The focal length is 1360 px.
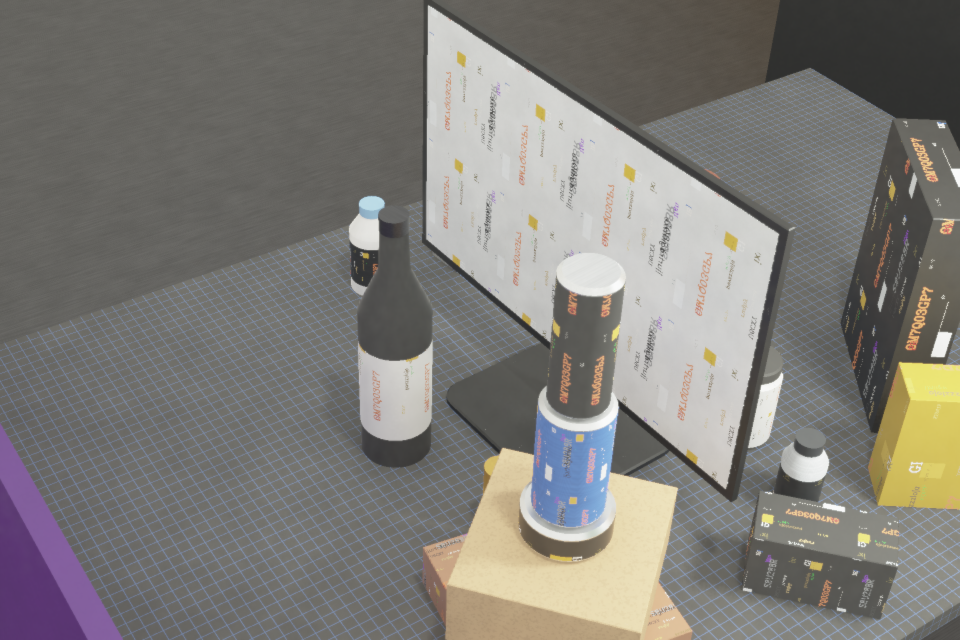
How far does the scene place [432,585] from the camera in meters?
1.298

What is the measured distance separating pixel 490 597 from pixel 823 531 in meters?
0.348

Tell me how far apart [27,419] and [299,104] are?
77.54 inches

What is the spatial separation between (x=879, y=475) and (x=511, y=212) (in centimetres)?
47.5

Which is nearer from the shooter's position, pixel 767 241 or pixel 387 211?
pixel 767 241

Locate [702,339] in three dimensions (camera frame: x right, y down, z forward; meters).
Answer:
(0.203, 0.018, 1.240)

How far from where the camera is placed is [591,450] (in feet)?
3.647

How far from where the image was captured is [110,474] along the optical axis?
4.693ft

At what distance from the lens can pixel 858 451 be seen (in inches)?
58.77

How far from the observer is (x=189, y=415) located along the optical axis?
1.504 metres

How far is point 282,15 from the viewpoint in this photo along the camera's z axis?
12.209 ft

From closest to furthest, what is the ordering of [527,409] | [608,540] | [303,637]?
[608,540], [303,637], [527,409]

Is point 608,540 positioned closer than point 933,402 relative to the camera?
Yes

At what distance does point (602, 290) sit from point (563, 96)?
0.322 m

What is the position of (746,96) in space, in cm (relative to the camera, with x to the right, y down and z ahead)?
(41.1, -34.4, 209.7)

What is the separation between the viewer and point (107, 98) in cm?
334.7

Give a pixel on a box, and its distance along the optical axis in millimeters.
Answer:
(906, 262), 1414 millimeters

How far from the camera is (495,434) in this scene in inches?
58.32
